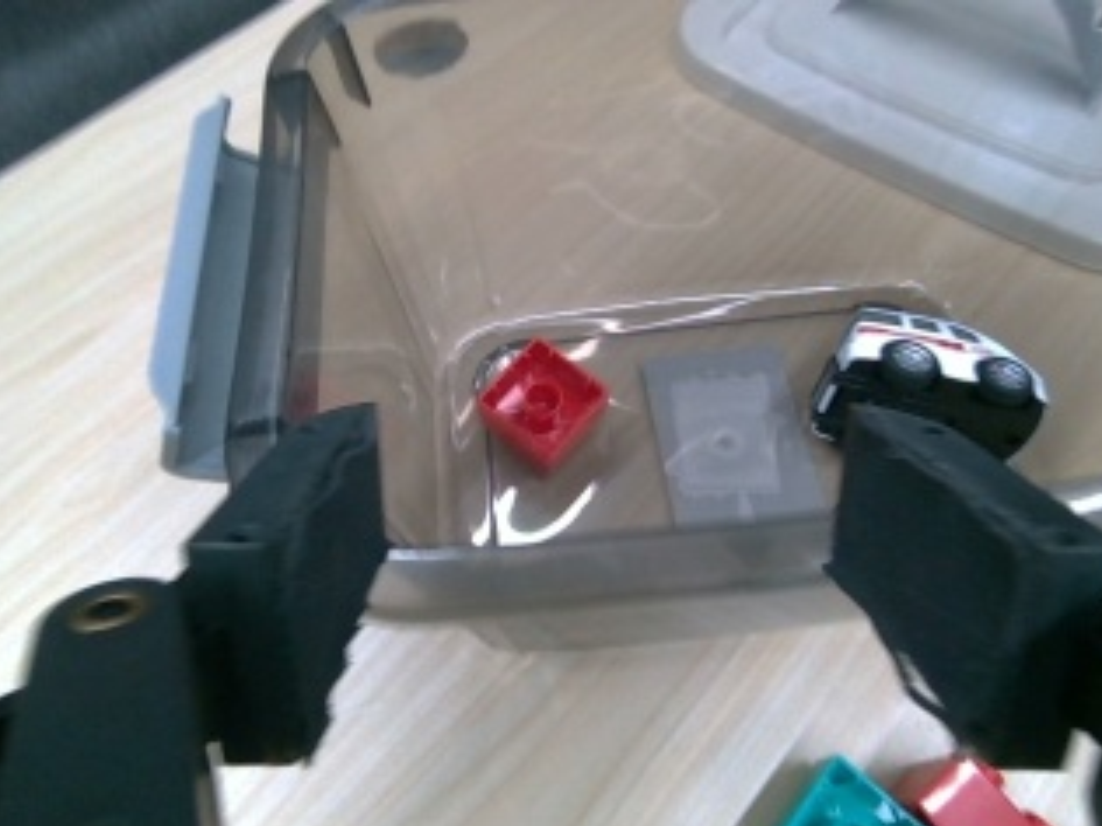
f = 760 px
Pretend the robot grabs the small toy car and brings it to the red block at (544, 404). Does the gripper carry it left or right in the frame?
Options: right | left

left

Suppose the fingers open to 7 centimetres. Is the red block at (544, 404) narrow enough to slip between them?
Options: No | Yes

Yes

